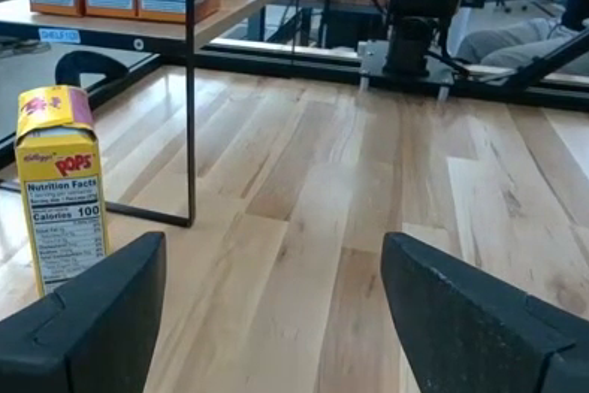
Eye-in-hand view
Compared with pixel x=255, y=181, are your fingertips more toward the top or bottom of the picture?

Bottom.

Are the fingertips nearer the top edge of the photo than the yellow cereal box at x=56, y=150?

No.

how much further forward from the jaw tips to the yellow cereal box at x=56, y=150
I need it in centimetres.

13.2 cm.

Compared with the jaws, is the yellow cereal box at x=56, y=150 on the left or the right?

Left.

